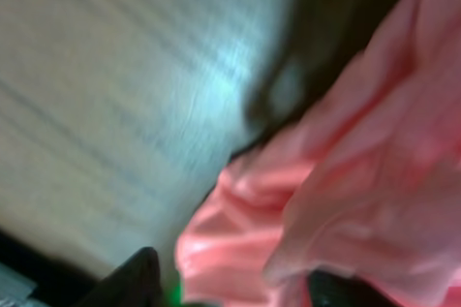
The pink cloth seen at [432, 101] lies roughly 7 centimeters from the fingertips.
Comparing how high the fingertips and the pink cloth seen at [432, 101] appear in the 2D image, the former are lower.
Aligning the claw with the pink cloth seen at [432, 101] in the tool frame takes 6 centimeters right and 5 centimeters up.
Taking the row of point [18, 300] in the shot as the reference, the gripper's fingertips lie above it.
